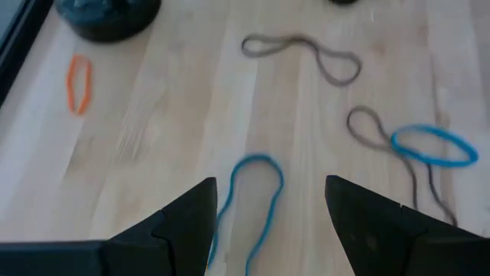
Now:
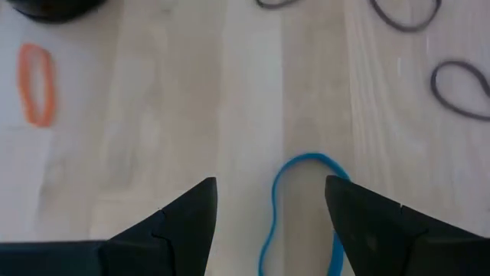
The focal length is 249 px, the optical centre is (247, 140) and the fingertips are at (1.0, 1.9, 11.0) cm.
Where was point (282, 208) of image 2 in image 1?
[237, 190]
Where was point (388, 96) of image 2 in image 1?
[319, 125]
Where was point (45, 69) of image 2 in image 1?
[87, 74]
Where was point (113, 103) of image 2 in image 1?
[132, 104]
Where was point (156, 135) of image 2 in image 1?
[159, 130]
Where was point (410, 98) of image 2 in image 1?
[332, 128]
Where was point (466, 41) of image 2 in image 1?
[374, 96]
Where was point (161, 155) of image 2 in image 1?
[161, 144]
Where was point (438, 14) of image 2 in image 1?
[358, 77]
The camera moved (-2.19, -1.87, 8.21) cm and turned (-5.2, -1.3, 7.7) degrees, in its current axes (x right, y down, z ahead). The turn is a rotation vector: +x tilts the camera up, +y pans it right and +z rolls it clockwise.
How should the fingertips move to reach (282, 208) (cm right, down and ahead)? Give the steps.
Same point in image 1: (237, 190)
Lens distortion: small
With the camera's turn undone = (237, 190) rotated by (5.2, 1.3, -7.7) degrees = (248, 167)
Shift in y = 167 - 208 = -41 px
Pixels from centre = 167 - 140 = 27 px
Depth = (focal length * move down - pixels from centre * move ahead) / shift = (249 * (-1.87) - 27 * 8.21) / (-41) = (-465.63 - 221.67) / (-41) = -687.3 / (-41) = 16.8 cm
Right of the camera = (x - centre x) * depth / focal length = (282 - 247) * 16.8 / 249 = 2.4 cm
Down from the camera = (y - centre y) * depth / focal length = (208 - 140) * 16.8 / 249 = 4.6 cm
From the fingertips = (right, down, depth) - fingertips = (2.4, 4.6, 16.8) - (1.0, 1.9, 11.0) = (1.4, 2.7, 5.8) cm
Between the fingers? no
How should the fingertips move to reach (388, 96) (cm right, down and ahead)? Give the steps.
Same point in image 1: (319, 125)
Lens distortion: small
With the camera's turn undone = (319, 125) rotated by (5.2, 1.3, -7.7) degrees = (322, 92)
Shift in x = 322 - 388 = -66 px
Pixels from centre = 322 - 247 = 75 px
Depth = (focal length * move right - pixels from centre * move ahead) / shift = (249 * (-2.19) - 75 * 8.21) / (-66) = (-545.31 - 615.75) / (-66) = -1161.06 / (-66) = 17.6 cm
Right of the camera: about 10.1 cm
Down from the camera: about -3.2 cm
From the fingertips = (right, down, depth) - fingertips = (10.1, -3.2, 17.6) - (1.0, 1.9, 11.0) = (9.1, -5.1, 6.6) cm
Between the fingers? no
